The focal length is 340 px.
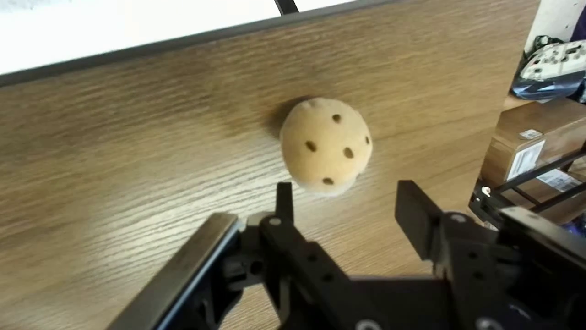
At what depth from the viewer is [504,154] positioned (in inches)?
46.72

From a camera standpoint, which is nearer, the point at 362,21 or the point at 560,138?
the point at 362,21

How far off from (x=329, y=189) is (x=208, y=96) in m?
0.071

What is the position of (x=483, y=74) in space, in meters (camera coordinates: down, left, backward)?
(-0.057, -0.120, -0.210)

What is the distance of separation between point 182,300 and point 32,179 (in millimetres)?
104

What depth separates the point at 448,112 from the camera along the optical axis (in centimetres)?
22.0

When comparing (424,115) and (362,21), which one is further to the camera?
(424,115)

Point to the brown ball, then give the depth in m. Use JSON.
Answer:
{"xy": [324, 146], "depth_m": 0.151}

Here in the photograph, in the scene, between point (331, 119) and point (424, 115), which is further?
point (424, 115)

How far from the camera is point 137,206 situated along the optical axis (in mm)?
170

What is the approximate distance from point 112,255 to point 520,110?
59.16 inches

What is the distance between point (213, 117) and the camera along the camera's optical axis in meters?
0.158

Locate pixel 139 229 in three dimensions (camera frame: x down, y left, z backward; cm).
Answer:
(3.4, 8.1, -17.8)

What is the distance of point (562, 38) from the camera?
4.315 ft

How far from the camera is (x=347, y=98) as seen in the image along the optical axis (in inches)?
7.14

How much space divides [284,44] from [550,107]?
4.943ft

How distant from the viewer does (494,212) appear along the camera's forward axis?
45.45 inches

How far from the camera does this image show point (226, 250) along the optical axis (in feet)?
0.359
